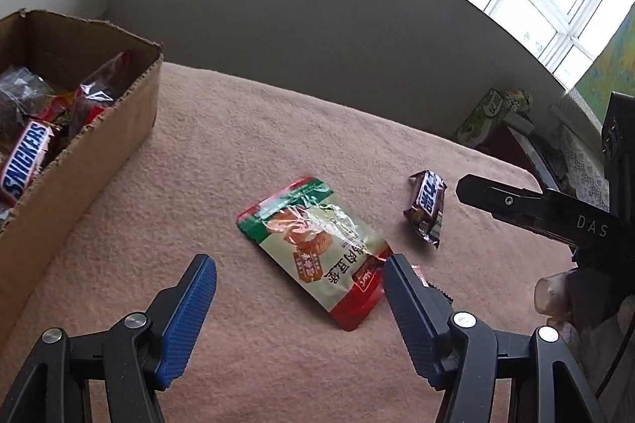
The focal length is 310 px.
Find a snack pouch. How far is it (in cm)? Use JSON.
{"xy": [304, 226], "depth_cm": 19.1}
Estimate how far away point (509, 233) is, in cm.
30.5
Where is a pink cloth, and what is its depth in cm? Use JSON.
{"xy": [284, 403], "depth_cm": 12.3}
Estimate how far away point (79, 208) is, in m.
0.134
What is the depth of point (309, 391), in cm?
13.1
